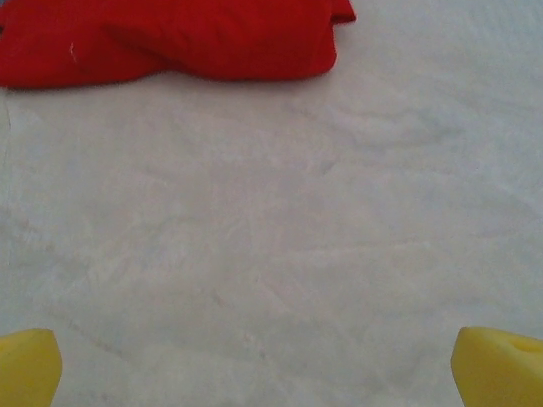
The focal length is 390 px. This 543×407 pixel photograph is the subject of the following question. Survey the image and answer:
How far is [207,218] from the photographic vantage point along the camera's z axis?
0.586 feet

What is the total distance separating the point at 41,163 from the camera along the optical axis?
193 mm

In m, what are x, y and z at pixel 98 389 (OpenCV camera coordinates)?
(-0.060, 0.064, 0.132)

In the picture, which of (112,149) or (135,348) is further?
(112,149)

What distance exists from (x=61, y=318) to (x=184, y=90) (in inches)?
5.75

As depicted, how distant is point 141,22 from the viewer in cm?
21.6

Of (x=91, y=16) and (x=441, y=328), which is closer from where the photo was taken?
(x=441, y=328)

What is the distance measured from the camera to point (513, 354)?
77 millimetres

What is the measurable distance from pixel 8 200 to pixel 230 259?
11.0 cm

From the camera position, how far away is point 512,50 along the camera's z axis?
0.28m

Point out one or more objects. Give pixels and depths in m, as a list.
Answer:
- red t-shirt (168, 16): 0.223 m

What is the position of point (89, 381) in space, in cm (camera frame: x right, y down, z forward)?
(-6.4, 6.2, 13.4)

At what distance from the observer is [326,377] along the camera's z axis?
0.460 feet

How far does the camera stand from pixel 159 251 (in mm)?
167

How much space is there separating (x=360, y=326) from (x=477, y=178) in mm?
106

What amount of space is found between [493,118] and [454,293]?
0.410 feet

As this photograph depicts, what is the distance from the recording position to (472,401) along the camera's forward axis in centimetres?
8.9

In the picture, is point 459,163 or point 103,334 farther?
point 459,163
